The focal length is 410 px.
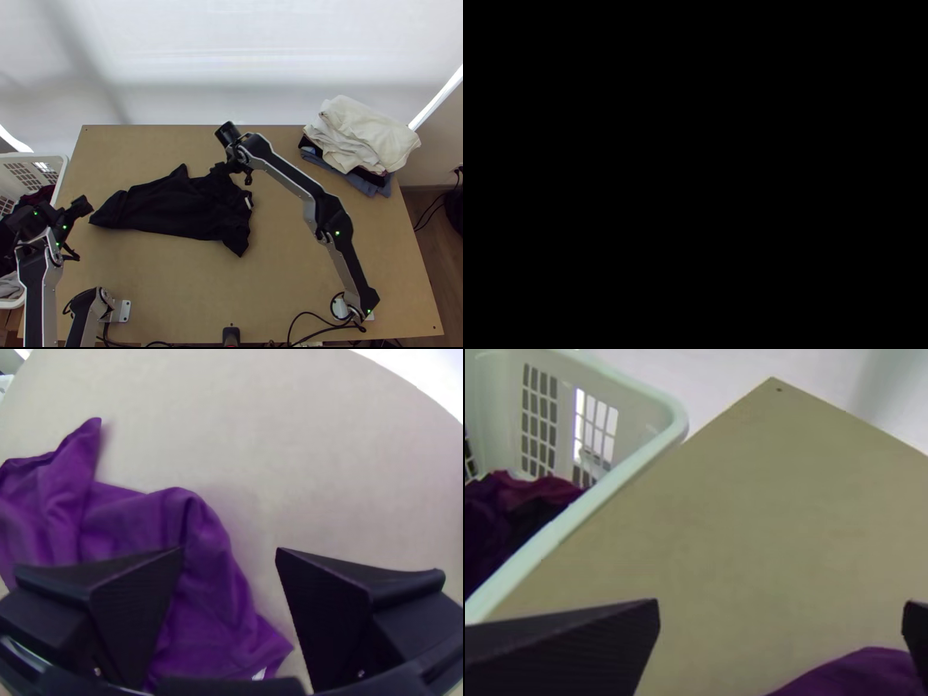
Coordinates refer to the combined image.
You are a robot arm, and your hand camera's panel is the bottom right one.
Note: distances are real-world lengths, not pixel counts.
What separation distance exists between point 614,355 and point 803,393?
392 mm

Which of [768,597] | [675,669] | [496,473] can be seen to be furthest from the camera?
[496,473]

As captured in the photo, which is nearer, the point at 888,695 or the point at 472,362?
the point at 888,695

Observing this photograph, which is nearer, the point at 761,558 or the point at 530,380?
the point at 761,558

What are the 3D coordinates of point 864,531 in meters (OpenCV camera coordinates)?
(0.148, 0.009, 0.342)

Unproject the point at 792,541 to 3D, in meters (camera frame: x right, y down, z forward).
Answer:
(0.077, 0.015, 0.323)

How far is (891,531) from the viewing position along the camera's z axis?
1.139 feet

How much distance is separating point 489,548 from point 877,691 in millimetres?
499

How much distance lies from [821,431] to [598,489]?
25.4 cm

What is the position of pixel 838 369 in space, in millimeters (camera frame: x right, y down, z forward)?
(193, -217, 524)

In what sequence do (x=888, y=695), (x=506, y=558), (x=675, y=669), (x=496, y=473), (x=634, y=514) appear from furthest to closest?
(x=496, y=473)
(x=506, y=558)
(x=634, y=514)
(x=675, y=669)
(x=888, y=695)

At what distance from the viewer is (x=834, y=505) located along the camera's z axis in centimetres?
35.9

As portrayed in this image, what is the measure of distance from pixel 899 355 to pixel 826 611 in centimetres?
38.3

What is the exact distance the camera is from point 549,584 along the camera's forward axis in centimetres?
26.9

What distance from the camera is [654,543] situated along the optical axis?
0.305 m

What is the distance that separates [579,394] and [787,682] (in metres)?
0.444

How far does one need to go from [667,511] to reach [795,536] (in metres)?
0.105

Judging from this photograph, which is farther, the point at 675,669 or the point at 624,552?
the point at 624,552

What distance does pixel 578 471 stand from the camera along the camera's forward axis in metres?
0.595

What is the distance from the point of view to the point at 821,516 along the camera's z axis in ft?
1.141

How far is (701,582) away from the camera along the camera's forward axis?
0.287 meters

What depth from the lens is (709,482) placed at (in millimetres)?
356

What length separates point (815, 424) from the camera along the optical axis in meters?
0.446
